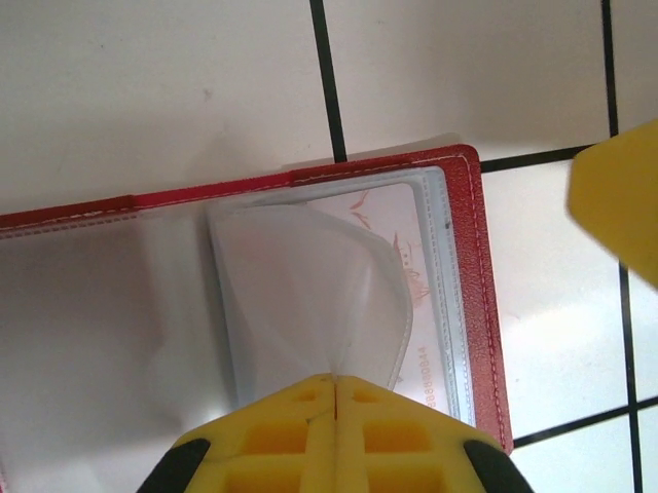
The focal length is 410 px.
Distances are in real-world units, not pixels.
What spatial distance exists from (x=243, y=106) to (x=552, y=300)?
12.3 centimetres

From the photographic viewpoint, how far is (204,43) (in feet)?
0.371

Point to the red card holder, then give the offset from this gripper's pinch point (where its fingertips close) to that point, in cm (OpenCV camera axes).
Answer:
(487, 298), offset (5.3, -1.7, 4.4)

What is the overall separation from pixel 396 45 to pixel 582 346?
125 mm

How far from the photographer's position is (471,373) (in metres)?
0.139

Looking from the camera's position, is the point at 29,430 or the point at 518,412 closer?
the point at 29,430

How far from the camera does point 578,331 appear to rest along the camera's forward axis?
147mm

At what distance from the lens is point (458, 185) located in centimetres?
13.1

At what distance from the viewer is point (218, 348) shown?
0.118 metres

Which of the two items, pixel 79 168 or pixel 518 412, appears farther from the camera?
pixel 518 412

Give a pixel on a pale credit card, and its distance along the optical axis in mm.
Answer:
[433,340], 134 mm

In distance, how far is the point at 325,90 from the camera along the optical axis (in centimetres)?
12.1

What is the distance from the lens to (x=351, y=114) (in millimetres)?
123

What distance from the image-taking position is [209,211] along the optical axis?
115mm

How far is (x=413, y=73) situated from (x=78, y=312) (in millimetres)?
120

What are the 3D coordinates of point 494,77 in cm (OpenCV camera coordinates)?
(5.4, -5.6, 13.1)

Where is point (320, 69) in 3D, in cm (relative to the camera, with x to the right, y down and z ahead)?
(-0.2, -5.3, 12.0)

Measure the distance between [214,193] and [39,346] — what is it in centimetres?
6.2
